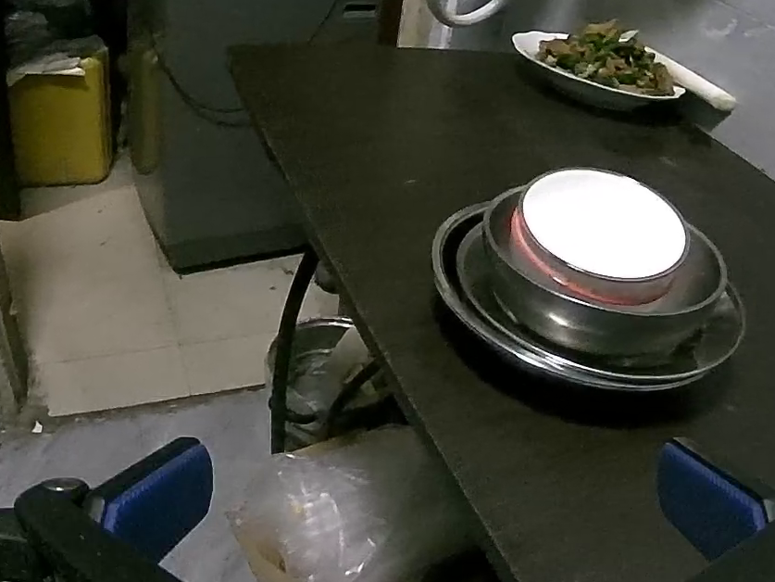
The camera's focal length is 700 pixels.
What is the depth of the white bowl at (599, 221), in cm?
34.4
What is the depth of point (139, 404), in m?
1.193
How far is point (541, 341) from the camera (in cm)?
31.5
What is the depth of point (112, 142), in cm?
178.9
